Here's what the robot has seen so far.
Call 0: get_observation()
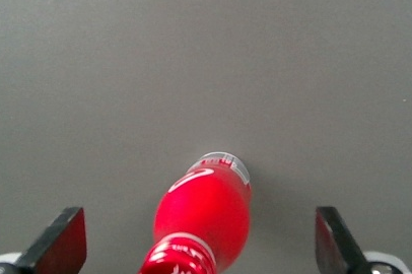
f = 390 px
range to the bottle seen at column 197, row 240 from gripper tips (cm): 1.2
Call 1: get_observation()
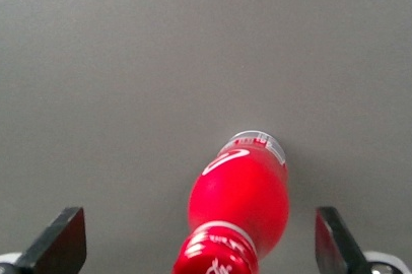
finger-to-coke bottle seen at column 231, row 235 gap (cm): 3.1
